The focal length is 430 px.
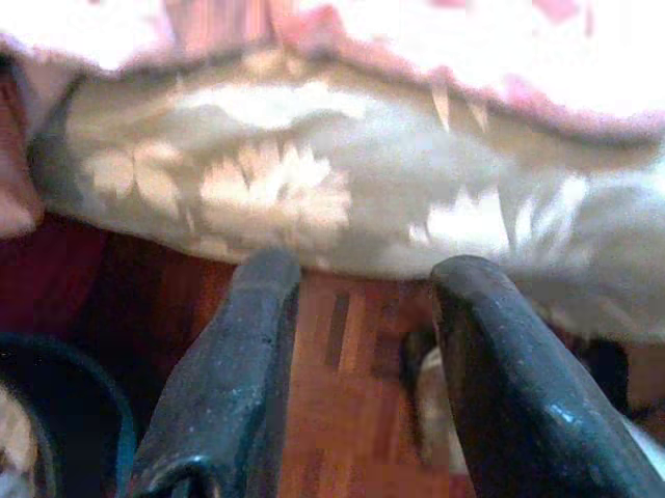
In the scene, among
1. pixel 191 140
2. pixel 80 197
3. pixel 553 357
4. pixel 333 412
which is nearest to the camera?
pixel 553 357

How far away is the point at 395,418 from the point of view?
2.128 ft

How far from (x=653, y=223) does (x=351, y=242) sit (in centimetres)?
19.3

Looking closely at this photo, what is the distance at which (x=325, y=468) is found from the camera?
0.651m

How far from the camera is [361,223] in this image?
28.8 centimetres

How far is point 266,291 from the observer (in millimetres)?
74

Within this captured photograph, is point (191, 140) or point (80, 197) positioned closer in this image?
point (191, 140)

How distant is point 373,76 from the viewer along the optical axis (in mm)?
252

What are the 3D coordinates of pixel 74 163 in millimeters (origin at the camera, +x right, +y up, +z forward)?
(-181, 60, 287)

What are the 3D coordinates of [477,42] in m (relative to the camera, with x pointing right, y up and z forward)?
(0.082, 0.118, 0.232)

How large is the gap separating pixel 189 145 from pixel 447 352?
240mm

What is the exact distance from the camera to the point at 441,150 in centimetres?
25.7

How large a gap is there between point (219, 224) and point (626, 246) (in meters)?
0.281

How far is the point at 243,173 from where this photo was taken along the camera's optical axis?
28.1 centimetres

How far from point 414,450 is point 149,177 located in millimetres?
565

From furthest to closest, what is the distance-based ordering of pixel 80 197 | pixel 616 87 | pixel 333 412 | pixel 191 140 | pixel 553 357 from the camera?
pixel 333 412 > pixel 80 197 > pixel 191 140 > pixel 616 87 > pixel 553 357

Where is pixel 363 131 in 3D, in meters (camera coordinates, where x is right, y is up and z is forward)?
(0.018, 0.074, 0.259)

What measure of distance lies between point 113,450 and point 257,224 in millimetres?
386

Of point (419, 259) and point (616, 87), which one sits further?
point (419, 259)

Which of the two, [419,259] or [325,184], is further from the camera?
[419,259]

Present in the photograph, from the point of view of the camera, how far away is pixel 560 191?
25.4 cm

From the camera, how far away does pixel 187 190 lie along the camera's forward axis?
0.972 feet
